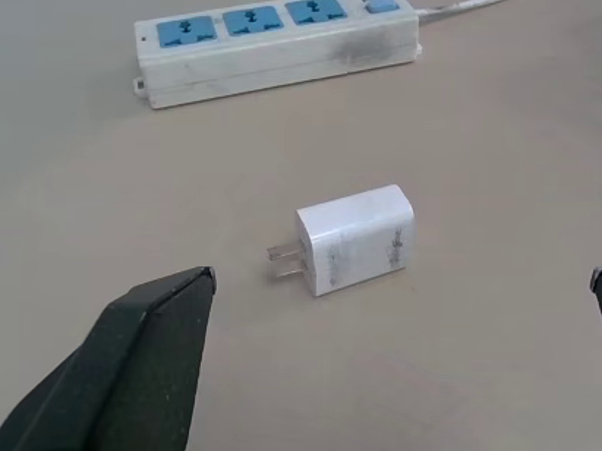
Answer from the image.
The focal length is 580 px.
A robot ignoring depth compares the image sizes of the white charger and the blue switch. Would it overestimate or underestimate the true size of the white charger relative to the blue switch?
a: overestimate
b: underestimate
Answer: a
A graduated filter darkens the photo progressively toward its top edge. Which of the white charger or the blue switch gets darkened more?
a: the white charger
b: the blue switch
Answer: b
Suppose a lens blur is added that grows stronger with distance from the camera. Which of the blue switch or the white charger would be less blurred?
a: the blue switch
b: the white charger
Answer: b
